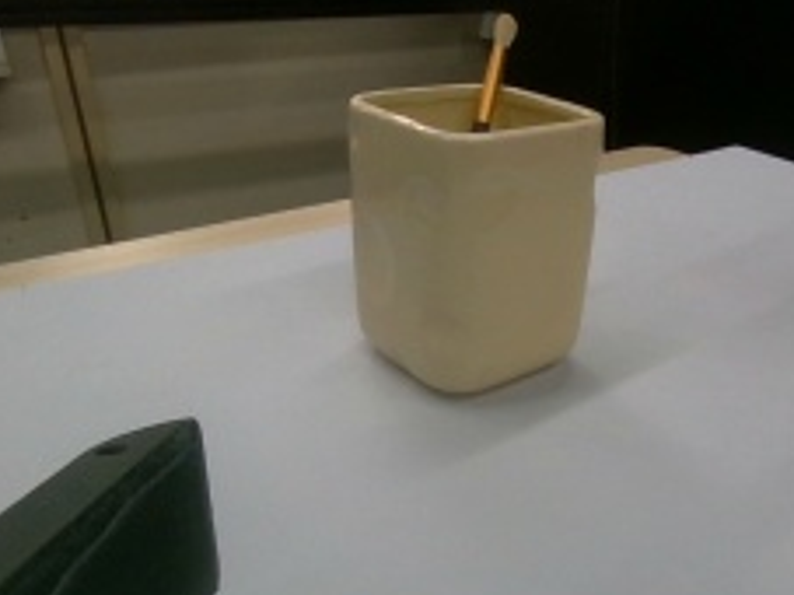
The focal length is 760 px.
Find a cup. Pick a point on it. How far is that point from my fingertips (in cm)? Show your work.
Where the fingertips would meet: at (567, 439), depth ≈ 11.2 cm
Cup: at (473, 201), depth ≈ 26.6 cm
Ahead = object depth − fingertip depth = 26.6 − 11.2 = 15.4 cm
Right of the fingertips ≈ -1.8 cm
Down from the fingertips ≈ -7.4 cm
Total distance = √(ahead² + right² + down²) = √(15.4² + (-1.8)² + (-7.4)²) = 17.2 cm
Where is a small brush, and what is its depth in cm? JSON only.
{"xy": [505, 33], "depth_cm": 32.8}
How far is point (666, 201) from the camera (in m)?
0.56
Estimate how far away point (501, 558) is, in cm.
23.9
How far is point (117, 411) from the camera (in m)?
0.29
